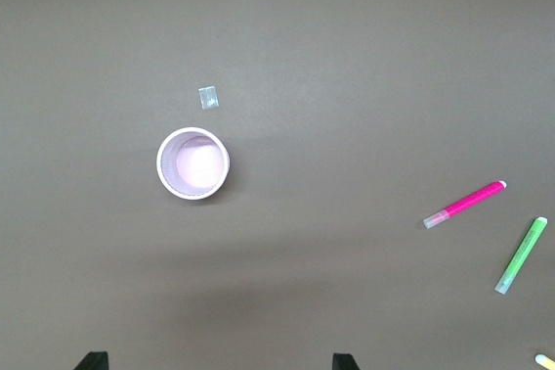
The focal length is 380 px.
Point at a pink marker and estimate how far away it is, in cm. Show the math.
Pixel: (492, 189)
Opposite edges: (425, 225), (504, 183)
Span in pixels = sqrt((504 - 425)^2 + (225 - 183)^2) = 89 px
Real span ≈ 13.3 cm
Depth = focal length * real span / span in pixels = 380 * 13.3 / 89 = 56.8 cm
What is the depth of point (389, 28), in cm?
54.0
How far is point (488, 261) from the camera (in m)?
0.593
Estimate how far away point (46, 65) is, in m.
0.548
